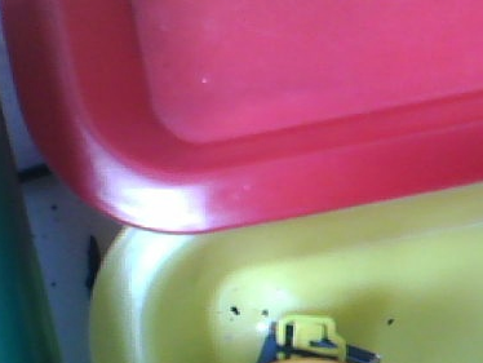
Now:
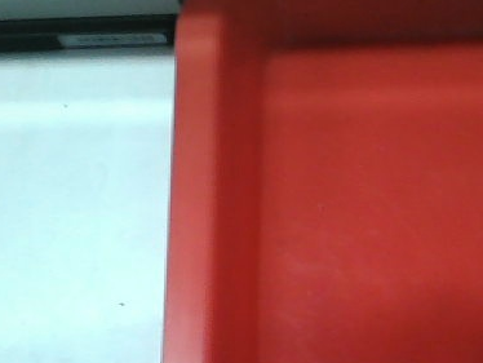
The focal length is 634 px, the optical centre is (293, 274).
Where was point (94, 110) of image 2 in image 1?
out of view
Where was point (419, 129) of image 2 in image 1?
out of view
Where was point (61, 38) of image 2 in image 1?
out of view
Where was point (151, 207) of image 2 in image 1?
out of view
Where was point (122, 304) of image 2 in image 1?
out of view
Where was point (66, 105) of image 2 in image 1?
out of view
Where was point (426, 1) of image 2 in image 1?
out of view
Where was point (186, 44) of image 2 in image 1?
out of view
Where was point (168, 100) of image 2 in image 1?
out of view
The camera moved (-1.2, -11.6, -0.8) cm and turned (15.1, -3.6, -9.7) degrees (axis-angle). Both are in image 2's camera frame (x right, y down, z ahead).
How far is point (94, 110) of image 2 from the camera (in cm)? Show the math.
Match in image 1: out of view, so can't triangulate
Depth ≈ 22.6 cm
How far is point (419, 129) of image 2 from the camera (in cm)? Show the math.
Match in image 1: out of view, so can't triangulate
Depth ≈ 21.5 cm
